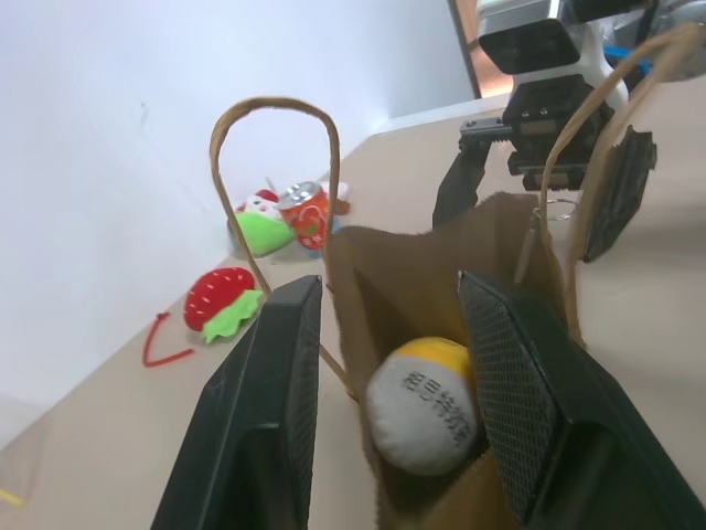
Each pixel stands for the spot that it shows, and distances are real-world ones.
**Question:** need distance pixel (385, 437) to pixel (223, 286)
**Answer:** 35.0 cm.

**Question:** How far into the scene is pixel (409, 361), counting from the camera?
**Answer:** 23.7 cm.

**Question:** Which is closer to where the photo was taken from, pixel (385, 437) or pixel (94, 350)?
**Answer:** Pixel (385, 437).

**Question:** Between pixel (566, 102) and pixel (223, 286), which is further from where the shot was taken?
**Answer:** Pixel (223, 286).

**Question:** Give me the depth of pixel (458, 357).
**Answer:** 23.7 cm.

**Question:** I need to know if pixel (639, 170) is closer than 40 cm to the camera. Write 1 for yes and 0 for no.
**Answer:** 1

